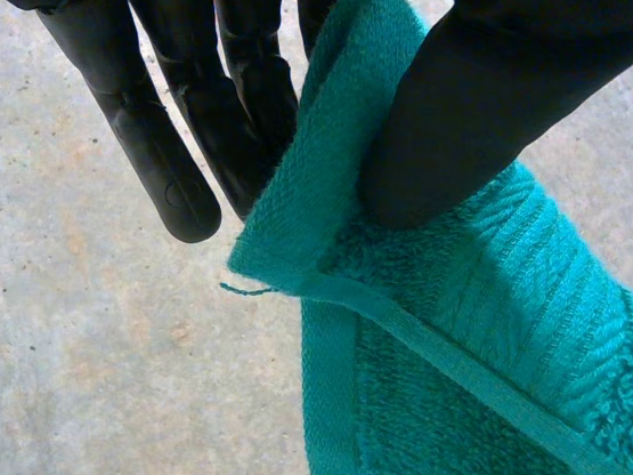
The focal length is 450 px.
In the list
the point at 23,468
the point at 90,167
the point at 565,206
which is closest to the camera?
the point at 23,468

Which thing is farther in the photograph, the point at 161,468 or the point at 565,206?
the point at 565,206

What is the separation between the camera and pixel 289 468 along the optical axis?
66.3cm

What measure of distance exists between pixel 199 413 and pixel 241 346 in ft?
0.367

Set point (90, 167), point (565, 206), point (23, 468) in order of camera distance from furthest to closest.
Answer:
1. point (565, 206)
2. point (90, 167)
3. point (23, 468)

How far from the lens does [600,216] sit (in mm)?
861

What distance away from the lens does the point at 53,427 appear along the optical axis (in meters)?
0.614

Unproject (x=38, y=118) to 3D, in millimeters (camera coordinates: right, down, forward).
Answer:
(-439, -188, 694)

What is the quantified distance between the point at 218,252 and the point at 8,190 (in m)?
0.327

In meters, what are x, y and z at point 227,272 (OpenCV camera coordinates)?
(-0.140, 0.055, 0.705)

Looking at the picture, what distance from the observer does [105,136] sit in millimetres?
709

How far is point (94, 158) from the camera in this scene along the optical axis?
2.293 ft

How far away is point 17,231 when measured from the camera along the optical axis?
656 mm

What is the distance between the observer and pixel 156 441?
25.03 inches

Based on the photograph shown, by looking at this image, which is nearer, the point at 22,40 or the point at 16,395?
the point at 16,395

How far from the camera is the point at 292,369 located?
693mm

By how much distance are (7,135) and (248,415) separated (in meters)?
0.565

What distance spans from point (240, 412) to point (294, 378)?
95 millimetres

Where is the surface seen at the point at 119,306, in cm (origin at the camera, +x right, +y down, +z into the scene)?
(-29.3, 10.3, 66.2)

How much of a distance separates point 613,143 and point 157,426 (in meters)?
0.985

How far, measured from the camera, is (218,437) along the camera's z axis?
0.652m

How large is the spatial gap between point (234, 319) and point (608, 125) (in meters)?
0.836

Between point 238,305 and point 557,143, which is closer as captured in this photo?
point 238,305
